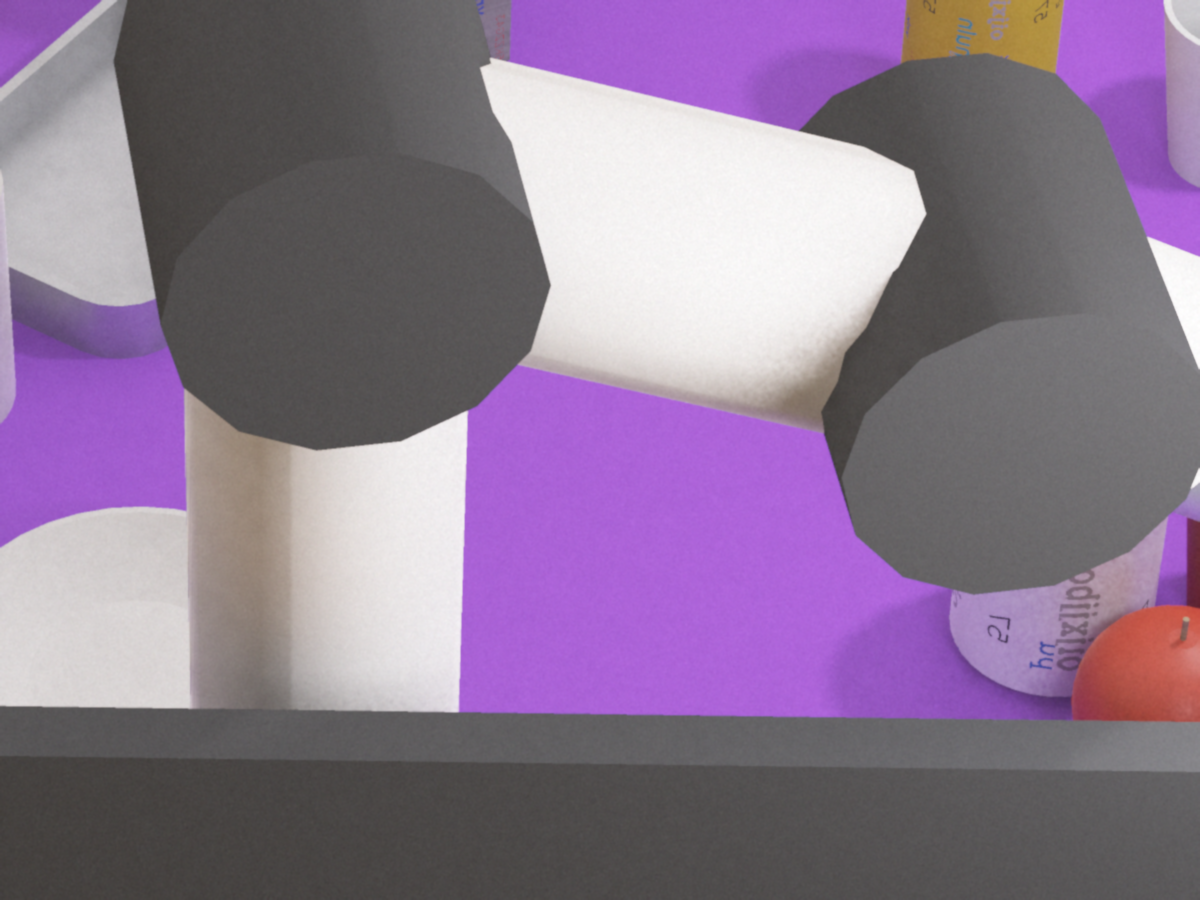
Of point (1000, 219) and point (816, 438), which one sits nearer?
point (1000, 219)

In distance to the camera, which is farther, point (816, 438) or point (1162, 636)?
point (816, 438)

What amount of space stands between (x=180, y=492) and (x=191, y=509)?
21.07 inches

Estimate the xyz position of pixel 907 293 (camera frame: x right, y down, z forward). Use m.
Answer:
(0.086, -0.044, 1.423)

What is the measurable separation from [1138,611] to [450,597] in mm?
470

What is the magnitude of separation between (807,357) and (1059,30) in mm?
765

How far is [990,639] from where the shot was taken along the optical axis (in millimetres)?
1960

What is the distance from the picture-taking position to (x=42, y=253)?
214.4 cm

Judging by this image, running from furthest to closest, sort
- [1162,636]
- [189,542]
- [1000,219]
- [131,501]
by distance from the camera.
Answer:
[131,501]
[1162,636]
[189,542]
[1000,219]

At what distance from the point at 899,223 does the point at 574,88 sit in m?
0.099

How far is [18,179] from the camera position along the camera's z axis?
2.179 m

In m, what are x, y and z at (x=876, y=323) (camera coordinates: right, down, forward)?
(0.077, -0.035, 1.427)

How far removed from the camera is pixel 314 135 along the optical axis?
1.363 metres

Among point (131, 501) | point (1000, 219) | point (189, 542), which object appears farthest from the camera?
point (131, 501)

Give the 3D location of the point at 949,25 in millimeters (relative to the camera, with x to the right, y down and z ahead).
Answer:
(147, -179, 2145)

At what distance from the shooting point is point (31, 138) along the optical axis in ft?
7.215

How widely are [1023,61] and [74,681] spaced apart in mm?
498

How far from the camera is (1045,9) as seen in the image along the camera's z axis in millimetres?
2144

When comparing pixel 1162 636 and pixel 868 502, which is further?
pixel 1162 636

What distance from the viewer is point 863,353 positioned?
1.426 metres

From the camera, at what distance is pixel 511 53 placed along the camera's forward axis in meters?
2.258

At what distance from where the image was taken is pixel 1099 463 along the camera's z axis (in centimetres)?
144.5

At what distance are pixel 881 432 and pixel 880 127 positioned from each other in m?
0.101
